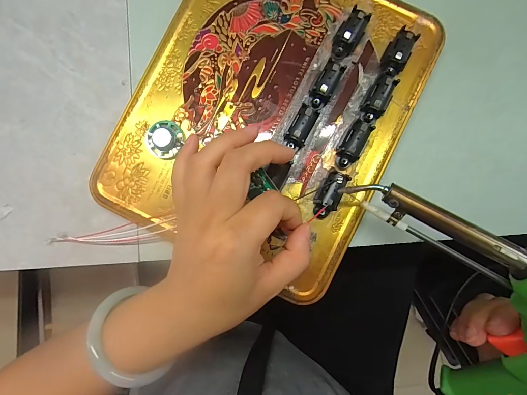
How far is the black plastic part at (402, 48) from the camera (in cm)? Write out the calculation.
Edges: (408, 30), (386, 75)
Actual size ≈ 3.6 cm
Apparent size = √((408 − 386)² + (75 − 30)²) = 50 px
Focal length ≈ 290 px
Distance = focal length × actual size ÷ apparent size = 290 × 3.6 ÷ 50 = 20.9 cm
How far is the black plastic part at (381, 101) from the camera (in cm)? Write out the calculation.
Edges: (389, 75), (365, 122)
Actual size ≈ 3.7 cm
Apparent size = √((389 − 365)² + (122 − 75)²) = 53 px
Distance = focal length × actual size ÷ apparent size = 290 × 3.7 ÷ 53 = 20.2 cm
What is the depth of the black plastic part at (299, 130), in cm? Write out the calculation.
Edges: (310, 106), (290, 147)
Actual size ≈ 3.3 cm
Apparent size = √((310 − 290)² + (147 − 106)²) = 46 px
Distance = focal length × actual size ÷ apparent size = 290 × 3.3 ÷ 46 = 20.8 cm
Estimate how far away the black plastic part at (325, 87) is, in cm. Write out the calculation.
Edges: (337, 63), (312, 108)
Actual size ≈ 3.6 cm
Apparent size = √((337 − 312)² + (108 − 63)²) = 51 px
Distance = focal length × actual size ÷ apparent size = 290 × 3.6 ÷ 51 = 20.5 cm
